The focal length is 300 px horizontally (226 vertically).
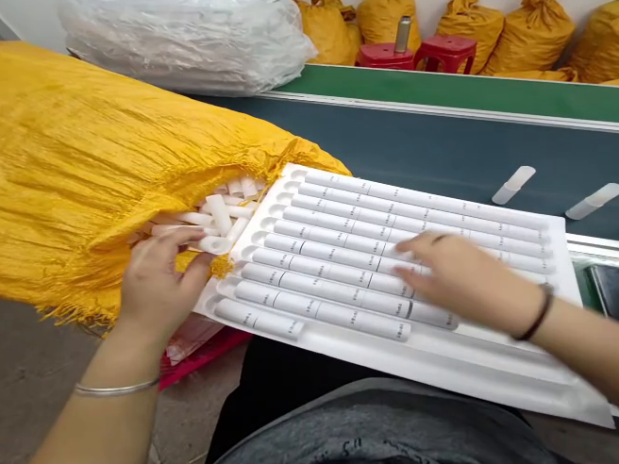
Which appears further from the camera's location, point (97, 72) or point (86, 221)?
point (97, 72)

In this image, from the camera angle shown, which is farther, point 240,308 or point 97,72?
point 97,72

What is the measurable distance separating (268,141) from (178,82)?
0.445m

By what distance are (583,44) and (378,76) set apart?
6.064 feet

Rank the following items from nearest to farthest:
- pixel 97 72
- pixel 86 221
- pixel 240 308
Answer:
1. pixel 240 308
2. pixel 86 221
3. pixel 97 72

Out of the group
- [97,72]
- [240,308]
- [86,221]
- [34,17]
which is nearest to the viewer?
[240,308]

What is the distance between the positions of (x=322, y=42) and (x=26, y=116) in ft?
5.594

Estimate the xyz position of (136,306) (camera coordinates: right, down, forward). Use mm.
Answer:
(-146, 81, 285)

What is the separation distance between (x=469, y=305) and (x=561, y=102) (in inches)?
36.26

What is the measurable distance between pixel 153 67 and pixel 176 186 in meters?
0.481

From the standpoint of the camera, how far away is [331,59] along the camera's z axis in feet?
5.340

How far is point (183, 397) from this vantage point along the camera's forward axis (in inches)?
39.50

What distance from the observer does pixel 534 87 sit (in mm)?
693

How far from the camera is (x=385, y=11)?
5.031ft

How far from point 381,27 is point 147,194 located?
2146 mm

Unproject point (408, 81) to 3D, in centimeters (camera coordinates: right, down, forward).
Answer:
(28.6, -57.7, 75.7)

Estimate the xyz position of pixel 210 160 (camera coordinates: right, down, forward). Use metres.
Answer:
(-0.162, -0.160, 0.489)

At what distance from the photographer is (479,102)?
0.741 meters

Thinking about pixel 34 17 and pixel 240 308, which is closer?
pixel 240 308

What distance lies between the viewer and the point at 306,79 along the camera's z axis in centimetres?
79.3

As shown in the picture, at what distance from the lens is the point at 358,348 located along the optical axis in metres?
0.339

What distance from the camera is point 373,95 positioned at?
78.2 cm

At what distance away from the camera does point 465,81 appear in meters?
0.726
